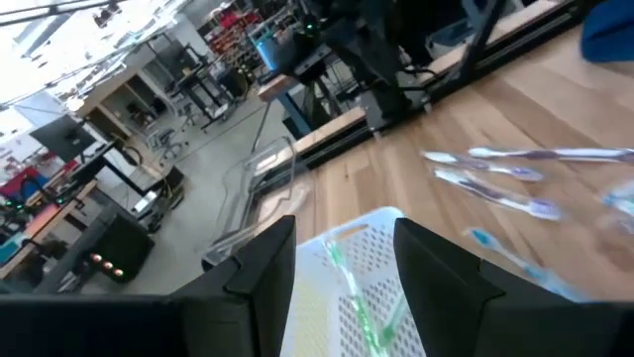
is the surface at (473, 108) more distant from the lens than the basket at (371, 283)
yes
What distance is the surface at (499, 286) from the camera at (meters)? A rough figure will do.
About 0.06 m from the camera.
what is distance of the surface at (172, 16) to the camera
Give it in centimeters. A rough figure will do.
About 532 cm.
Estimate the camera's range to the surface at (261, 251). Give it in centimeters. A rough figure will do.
8 cm, roughly.
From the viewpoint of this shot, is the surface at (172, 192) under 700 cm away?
yes
